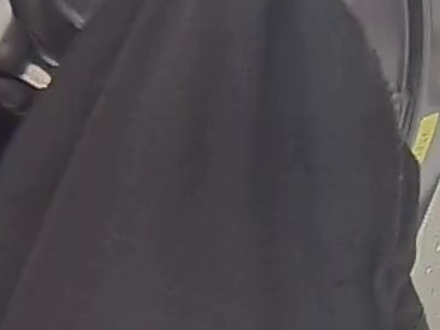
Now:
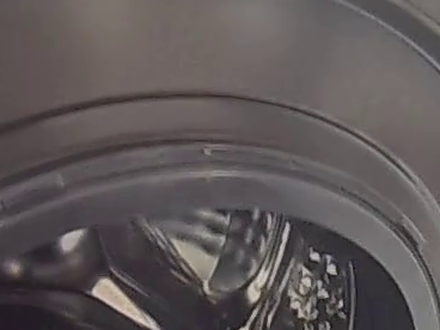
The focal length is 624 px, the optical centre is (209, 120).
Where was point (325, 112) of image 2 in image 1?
out of view
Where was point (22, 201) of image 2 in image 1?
out of view
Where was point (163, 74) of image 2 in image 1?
out of view
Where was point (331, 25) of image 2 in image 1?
out of view
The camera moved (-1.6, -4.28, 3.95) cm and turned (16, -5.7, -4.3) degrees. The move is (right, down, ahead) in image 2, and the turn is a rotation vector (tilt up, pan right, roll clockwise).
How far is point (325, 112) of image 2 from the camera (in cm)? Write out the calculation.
In image 1: out of view, so can't triangulate
Depth by eye ≈ 23.8 cm
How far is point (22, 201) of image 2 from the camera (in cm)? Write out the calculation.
In image 1: out of view, so can't triangulate
Depth by eye ≈ 20.0 cm
